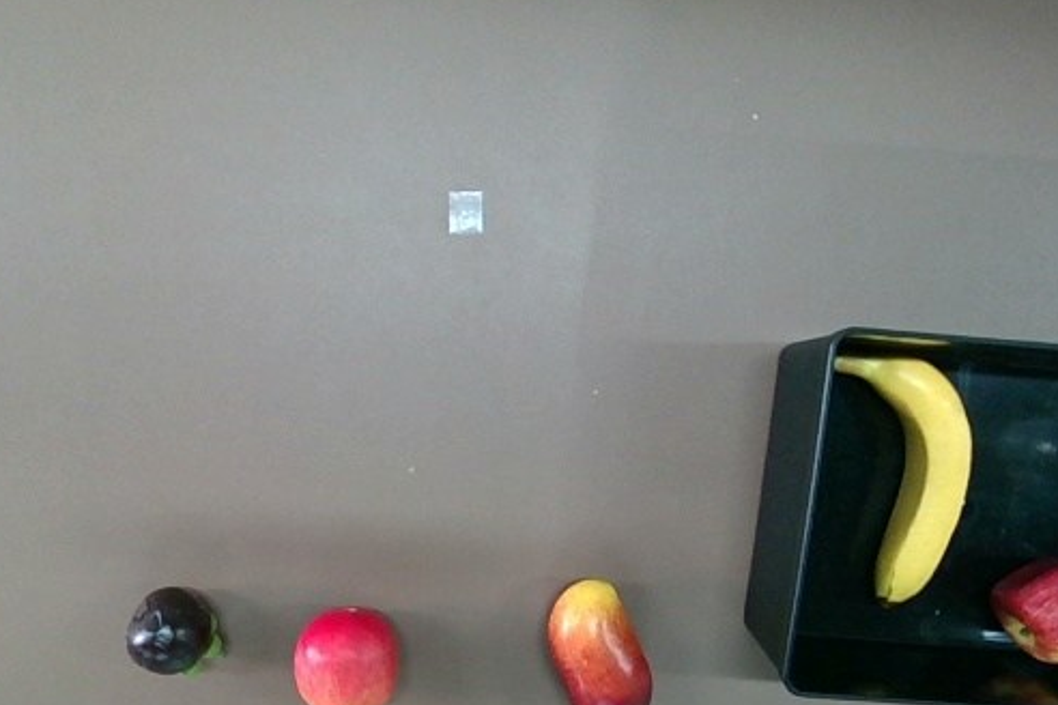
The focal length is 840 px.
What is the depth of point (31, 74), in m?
0.589
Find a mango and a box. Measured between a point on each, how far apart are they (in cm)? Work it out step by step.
Mango: pixel (598, 656), depth ≈ 59.6 cm
Box: pixel (773, 519), depth ≈ 59.1 cm
Gap across the image ≈ 15.8 cm
Depth gap = 59.6 - 59.1 = 0.5 cm
Distance = √(gap across the image² + depth gap²) = √(15.8² + 0.5²) = 15.8 cm
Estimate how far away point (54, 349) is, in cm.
61.7
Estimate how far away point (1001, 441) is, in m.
0.618
